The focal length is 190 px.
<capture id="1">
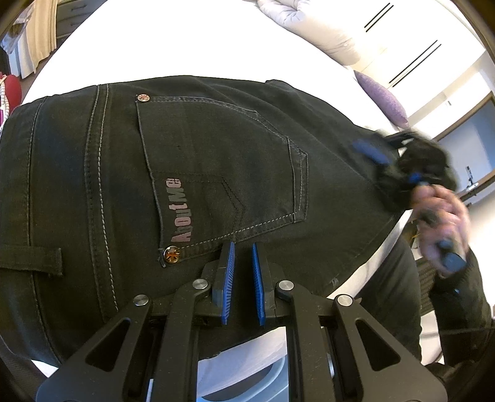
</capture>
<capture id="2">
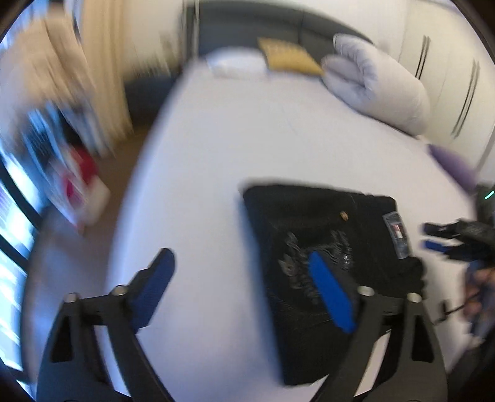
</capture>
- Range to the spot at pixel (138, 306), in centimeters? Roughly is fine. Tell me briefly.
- 7 centimeters from the camera.
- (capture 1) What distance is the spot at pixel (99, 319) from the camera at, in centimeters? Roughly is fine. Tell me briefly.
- About 7 centimeters.
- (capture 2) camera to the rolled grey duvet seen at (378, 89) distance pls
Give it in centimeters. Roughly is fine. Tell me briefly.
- 67 centimeters, roughly.
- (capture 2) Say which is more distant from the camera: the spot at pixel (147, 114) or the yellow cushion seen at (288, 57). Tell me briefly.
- The spot at pixel (147, 114), by depth.
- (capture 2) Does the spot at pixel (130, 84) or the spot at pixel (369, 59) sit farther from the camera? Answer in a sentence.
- The spot at pixel (130, 84) is more distant.
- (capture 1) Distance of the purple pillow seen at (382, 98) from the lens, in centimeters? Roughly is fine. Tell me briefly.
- Looks like 82 centimeters.
